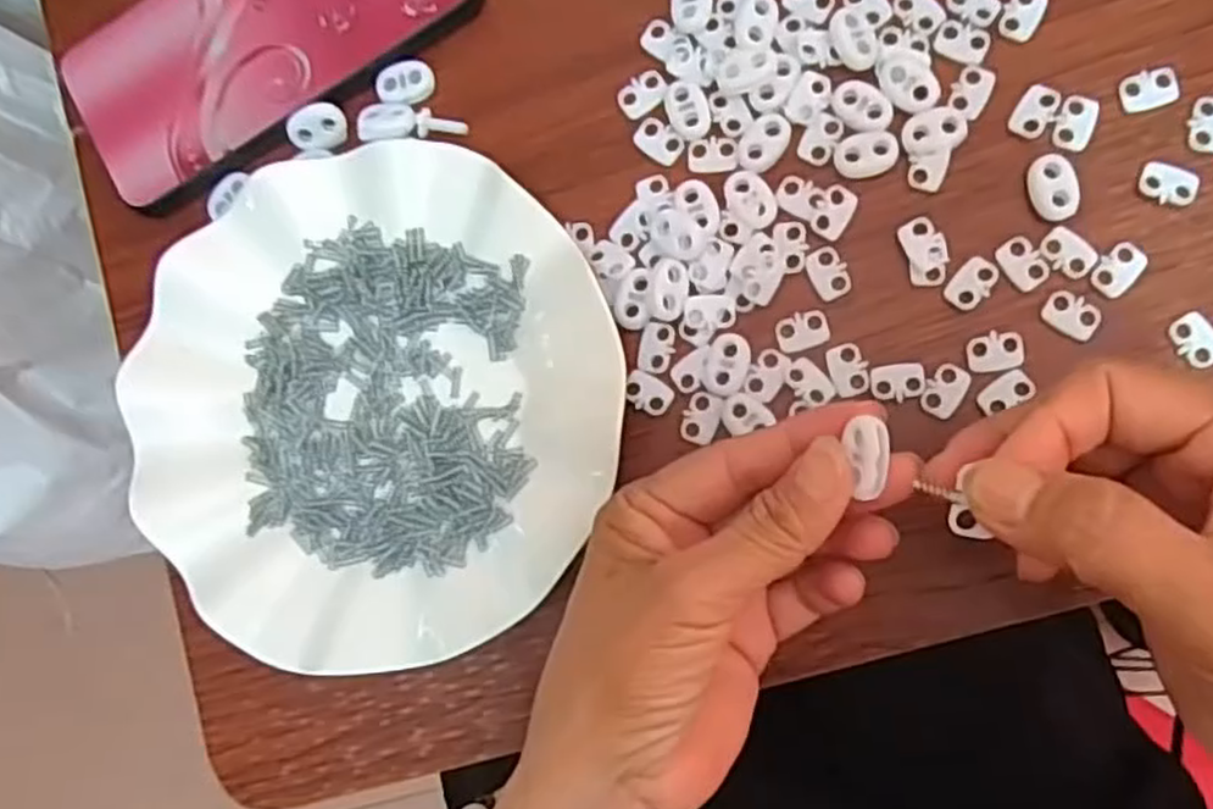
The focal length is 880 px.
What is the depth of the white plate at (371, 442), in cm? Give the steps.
Opposite edges: (371, 143), (371, 674)
Physical span: about 19.6 cm
Apparent span = 674 - 143 = 531 px
Distance from the camera = focal length * physical span / apparent span = 880 * 19.6 / 531 = 32.5 cm
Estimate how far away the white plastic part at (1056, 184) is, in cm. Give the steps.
Opposite edges: (1053, 152), (1053, 224)
Physical span: about 2.5 cm
Apparent span = 224 - 152 = 72 px
Distance from the camera = focal length * physical span / apparent span = 880 * 2.5 / 72 = 30.6 cm
